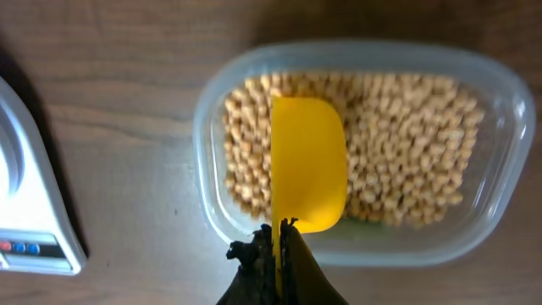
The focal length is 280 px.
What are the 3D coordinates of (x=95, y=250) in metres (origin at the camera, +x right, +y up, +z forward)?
(-0.174, -0.100, 0.274)

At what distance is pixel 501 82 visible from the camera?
0.120 meters

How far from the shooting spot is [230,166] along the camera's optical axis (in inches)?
6.31

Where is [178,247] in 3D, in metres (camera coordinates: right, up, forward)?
(-0.087, -0.093, 0.265)

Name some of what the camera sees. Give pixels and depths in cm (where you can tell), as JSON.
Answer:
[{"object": "beans", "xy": [398, 145], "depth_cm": 15.9}, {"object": "scoop", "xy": [309, 161]}, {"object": "tub", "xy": [212, 110], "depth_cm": 13.7}]

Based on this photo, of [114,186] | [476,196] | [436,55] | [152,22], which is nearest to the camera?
[436,55]

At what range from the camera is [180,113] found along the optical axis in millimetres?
209

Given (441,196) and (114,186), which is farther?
(114,186)

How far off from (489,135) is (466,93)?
25 millimetres

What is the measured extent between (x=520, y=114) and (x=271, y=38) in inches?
5.51

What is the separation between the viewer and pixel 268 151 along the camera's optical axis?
0.158 meters

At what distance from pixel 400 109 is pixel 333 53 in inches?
2.16

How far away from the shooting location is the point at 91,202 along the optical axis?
0.250 m

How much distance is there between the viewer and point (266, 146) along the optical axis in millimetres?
157

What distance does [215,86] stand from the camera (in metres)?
0.128

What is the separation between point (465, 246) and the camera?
149mm

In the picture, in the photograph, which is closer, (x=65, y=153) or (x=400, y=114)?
(x=400, y=114)

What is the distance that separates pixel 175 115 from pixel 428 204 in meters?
0.184
